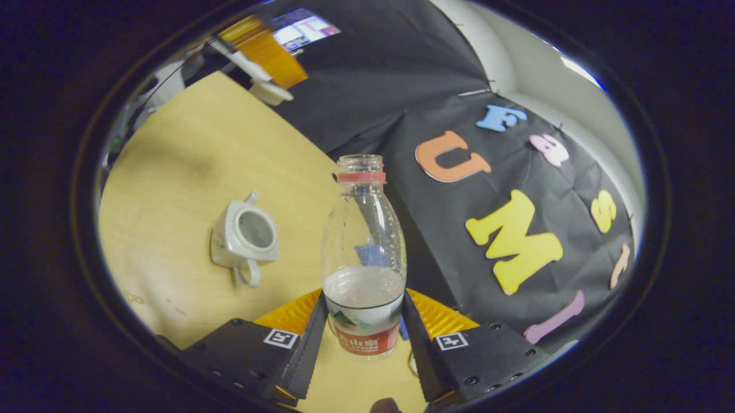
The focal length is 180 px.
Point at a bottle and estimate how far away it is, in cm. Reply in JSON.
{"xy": [363, 244], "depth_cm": 10.4}
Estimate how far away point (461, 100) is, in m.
1.01
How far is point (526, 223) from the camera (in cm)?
51.7
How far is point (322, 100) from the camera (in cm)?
79.0
